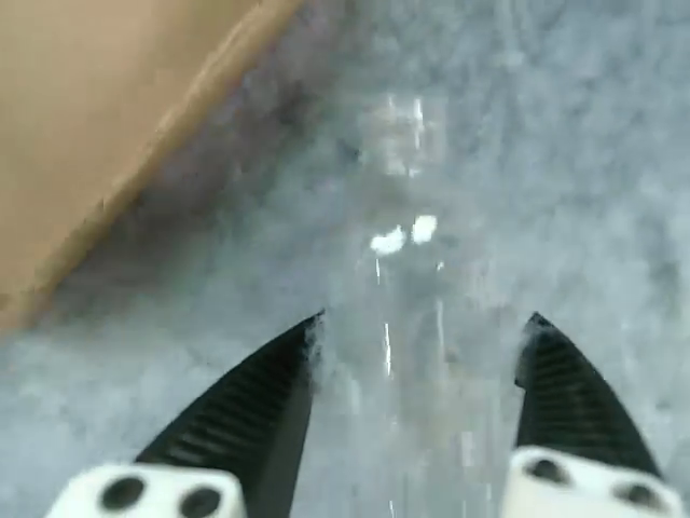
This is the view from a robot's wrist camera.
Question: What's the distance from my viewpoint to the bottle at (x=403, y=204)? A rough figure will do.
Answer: 13 centimetres

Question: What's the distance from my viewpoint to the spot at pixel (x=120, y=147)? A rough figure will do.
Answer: 13 centimetres

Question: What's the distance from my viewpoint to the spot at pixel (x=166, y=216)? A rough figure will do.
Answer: 14 centimetres

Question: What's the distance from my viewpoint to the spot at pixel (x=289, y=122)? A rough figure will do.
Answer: 12 centimetres

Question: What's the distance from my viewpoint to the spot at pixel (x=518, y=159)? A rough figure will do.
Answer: 12 centimetres

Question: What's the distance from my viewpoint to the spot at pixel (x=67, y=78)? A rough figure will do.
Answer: 12 centimetres

